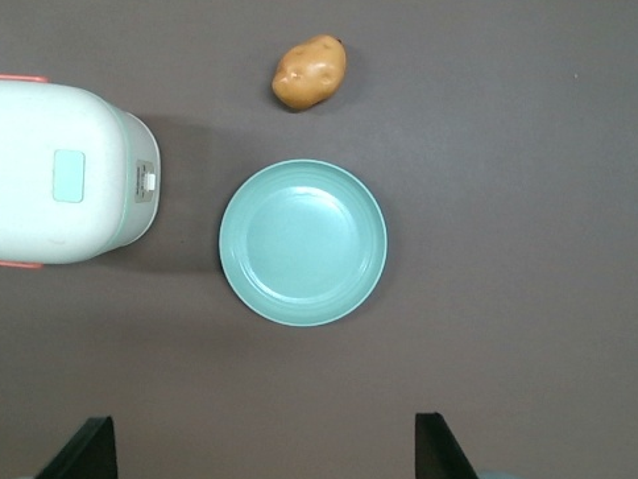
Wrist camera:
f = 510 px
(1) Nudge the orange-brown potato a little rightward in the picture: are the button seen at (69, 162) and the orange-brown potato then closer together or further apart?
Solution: further apart
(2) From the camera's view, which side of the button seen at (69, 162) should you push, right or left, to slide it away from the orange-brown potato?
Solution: right
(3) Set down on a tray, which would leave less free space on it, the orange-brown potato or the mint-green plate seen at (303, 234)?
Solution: the mint-green plate
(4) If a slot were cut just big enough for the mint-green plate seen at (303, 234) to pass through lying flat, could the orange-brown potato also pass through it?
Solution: yes
